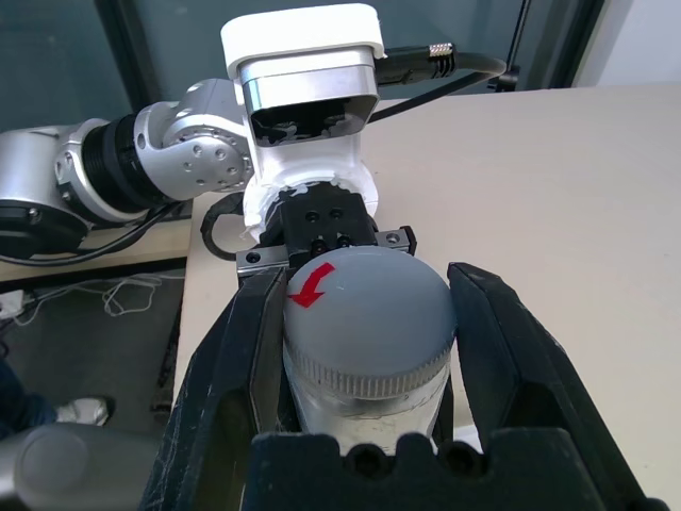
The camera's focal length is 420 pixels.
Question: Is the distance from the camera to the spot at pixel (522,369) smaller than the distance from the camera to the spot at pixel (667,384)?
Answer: yes

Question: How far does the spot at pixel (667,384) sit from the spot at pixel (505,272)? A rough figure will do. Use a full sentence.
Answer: A string stretched from the spot at pixel (505,272) to the spot at pixel (667,384) would measure 15 centimetres.

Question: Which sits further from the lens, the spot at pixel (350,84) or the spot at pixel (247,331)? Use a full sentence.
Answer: When the spot at pixel (247,331) and the spot at pixel (350,84) are compared by camera distance, the farther is the spot at pixel (350,84).

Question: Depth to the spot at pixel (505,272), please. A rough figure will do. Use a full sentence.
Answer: From where the picture was taken, the spot at pixel (505,272) is about 41 centimetres away.

